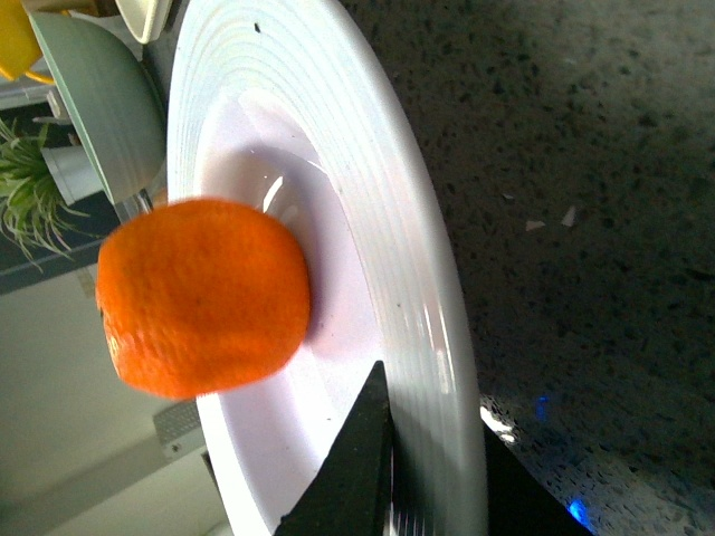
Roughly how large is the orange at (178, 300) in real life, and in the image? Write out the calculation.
True size ≈ 6.5 cm
Endpoints: (103, 320), (306, 269)
Apparent size = √((306 − 103)² + (320 − 269)²) = 209 px
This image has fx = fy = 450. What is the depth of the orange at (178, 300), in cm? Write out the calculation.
Depth = focal length × true size ÷ apparent size = 450 × 6.5 ÷ 209 = 14.0 cm
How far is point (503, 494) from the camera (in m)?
0.064
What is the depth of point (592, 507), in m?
0.106
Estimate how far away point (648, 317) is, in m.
0.078
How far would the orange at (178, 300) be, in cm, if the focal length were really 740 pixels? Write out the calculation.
Depth = focal length × true size ÷ apparent size = 740 × 6.5 ÷ 209 = 23.0 cm
